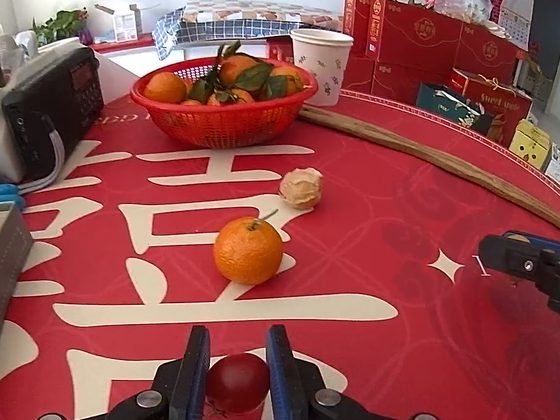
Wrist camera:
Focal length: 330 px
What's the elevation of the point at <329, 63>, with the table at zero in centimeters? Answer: 5.6 cm
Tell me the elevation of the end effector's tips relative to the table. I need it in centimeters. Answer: 2.0 cm
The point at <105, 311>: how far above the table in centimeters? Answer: 0.0 cm
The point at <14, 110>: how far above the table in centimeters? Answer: 7.4 cm
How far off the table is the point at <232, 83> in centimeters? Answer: 5.6 cm
